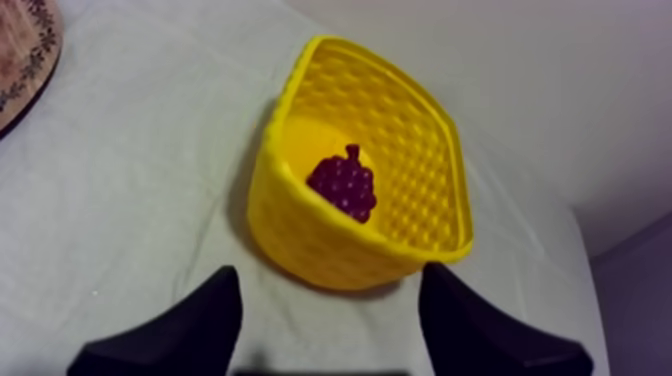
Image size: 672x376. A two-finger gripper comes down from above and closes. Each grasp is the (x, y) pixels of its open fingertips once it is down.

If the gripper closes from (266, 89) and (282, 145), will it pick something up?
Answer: No

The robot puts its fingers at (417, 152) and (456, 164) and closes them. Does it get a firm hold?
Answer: Yes

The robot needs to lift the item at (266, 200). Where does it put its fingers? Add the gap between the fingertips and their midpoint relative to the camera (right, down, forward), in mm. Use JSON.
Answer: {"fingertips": [[241, 97], [306, 130]], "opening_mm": 56, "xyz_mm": [-55, -56, 286]}

